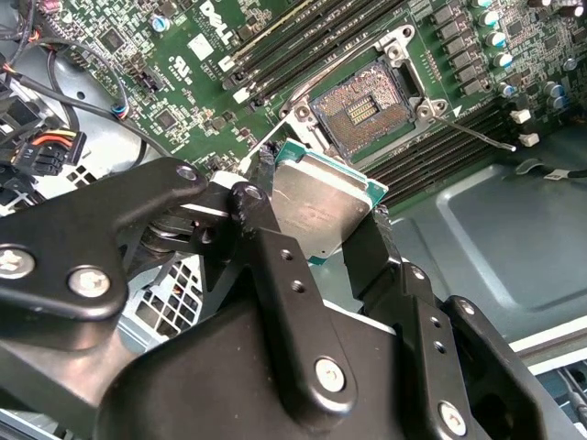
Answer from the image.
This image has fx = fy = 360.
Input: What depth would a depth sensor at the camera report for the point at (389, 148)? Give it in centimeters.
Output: approximately 26.9 centimetres
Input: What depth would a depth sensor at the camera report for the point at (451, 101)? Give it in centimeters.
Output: approximately 25.2 centimetres
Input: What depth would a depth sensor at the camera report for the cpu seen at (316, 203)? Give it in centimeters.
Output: approximately 14.8 centimetres
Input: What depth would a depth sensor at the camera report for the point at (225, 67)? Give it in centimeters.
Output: approximately 22.3 centimetres
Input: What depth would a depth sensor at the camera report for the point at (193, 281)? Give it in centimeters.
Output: approximately 33.9 centimetres
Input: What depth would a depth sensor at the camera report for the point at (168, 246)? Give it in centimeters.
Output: approximately 11.0 centimetres
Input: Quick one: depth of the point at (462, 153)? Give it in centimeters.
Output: approximately 27.0 centimetres
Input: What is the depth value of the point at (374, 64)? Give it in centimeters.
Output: approximately 23.7 centimetres
